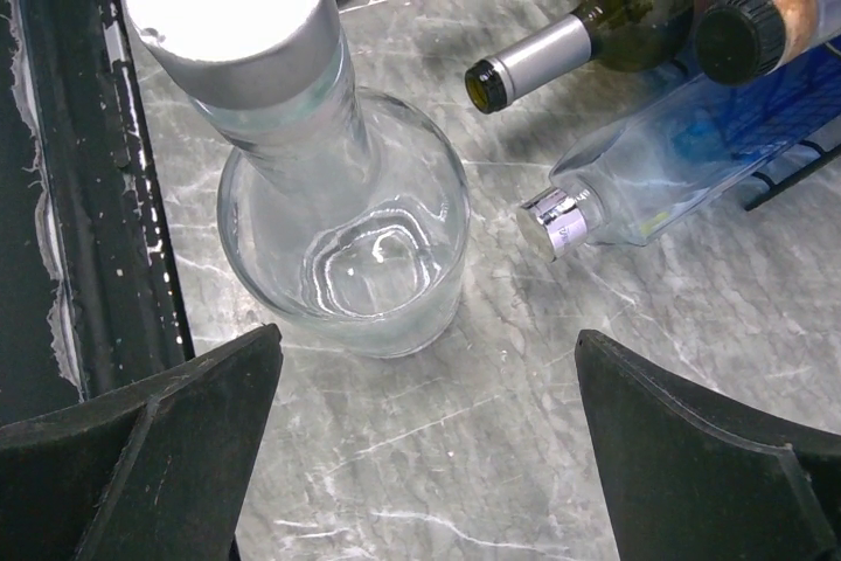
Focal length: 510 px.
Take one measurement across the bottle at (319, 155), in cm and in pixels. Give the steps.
True size ≈ 7.5 cm
Edge pixels: (218, 197), (422, 114)
Size in the image = √((422 − 218)² + (197 − 114)²) = 220 px
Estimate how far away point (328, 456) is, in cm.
29.2
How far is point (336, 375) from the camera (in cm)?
30.2
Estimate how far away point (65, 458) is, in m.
0.067
